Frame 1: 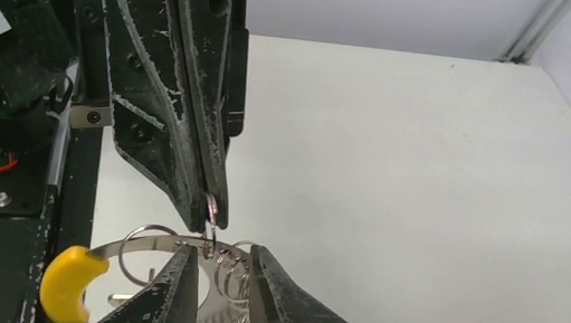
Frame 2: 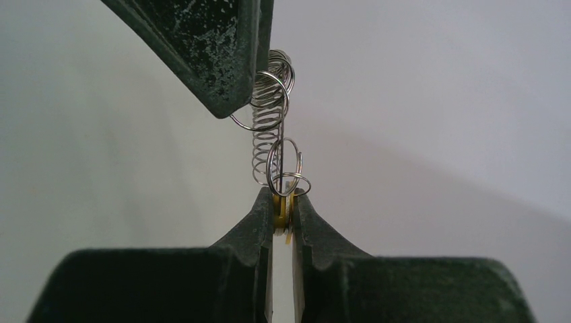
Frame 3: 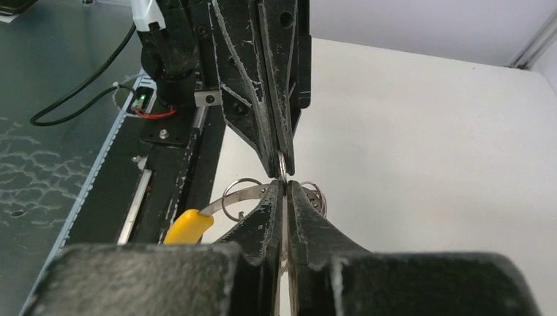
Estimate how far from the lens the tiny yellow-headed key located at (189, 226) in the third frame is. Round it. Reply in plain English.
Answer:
About 16 cm.
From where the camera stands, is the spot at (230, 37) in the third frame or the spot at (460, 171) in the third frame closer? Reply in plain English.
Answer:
the spot at (230, 37) in the third frame
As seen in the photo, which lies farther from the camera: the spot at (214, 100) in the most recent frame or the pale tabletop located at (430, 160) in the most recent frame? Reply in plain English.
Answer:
The pale tabletop located at (430, 160) in the most recent frame is more distant.
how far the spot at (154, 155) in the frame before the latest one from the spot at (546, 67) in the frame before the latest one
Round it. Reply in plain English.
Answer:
Best guess: 73 cm.
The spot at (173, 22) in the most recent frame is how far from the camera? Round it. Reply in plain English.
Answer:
Depth: 38 cm.
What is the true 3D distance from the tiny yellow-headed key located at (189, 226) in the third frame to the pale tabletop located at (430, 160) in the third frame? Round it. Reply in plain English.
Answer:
About 47 cm.
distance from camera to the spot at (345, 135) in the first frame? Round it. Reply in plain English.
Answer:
Around 64 cm.
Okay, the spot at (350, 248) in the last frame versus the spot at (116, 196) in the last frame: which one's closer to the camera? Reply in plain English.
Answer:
The spot at (350, 248) in the last frame is in front.
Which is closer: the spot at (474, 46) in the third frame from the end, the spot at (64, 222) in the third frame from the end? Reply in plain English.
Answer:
Pretty sure it's the spot at (64, 222) in the third frame from the end.
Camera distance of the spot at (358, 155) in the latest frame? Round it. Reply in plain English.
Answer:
Roughly 51 cm.
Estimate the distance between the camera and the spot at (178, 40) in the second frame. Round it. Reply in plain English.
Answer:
About 7 cm from the camera.
